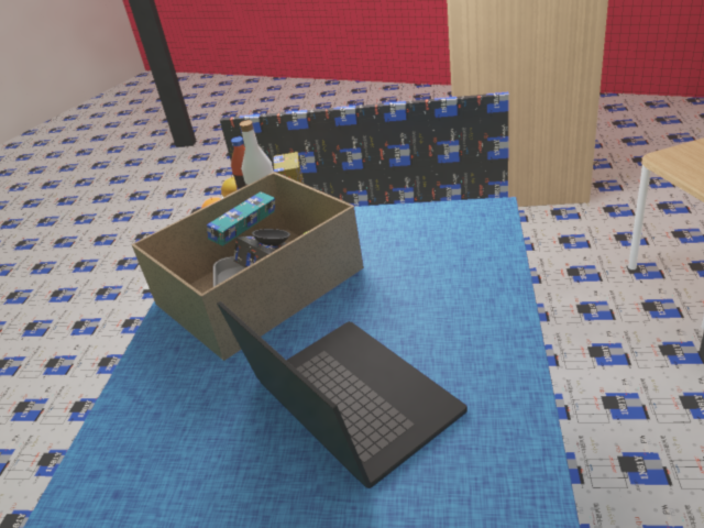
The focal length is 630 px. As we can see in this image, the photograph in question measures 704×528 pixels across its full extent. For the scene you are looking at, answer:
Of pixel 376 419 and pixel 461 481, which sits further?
pixel 376 419

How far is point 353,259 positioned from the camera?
1.45 metres

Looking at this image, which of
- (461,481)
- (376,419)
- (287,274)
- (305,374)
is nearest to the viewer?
(461,481)

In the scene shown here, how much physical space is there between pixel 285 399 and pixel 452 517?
347mm

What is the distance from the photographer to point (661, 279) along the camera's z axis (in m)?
2.31

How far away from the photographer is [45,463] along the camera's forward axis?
1999mm

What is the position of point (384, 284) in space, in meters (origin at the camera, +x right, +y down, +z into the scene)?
(0.074, 0.046, 1.430)

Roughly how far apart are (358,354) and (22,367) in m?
1.74

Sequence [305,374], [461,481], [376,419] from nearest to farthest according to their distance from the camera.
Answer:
[461,481], [376,419], [305,374]

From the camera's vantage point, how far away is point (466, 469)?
1.00 meters

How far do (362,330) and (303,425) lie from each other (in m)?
0.25

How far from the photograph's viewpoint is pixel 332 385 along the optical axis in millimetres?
1177

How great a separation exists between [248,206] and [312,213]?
0.16 m

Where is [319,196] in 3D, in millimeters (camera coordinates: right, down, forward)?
(-76, -158, 1472)

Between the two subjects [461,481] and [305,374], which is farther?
[305,374]

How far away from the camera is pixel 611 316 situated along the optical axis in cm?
219.2

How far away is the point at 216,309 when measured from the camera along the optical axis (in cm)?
122.9

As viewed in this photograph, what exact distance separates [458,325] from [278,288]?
14.93 inches

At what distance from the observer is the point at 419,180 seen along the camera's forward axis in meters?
2.05

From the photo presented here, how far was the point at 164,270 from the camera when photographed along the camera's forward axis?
1.29m

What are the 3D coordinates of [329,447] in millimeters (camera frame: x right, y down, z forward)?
(-37, 303, 1044)

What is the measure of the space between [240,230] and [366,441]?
0.61 m
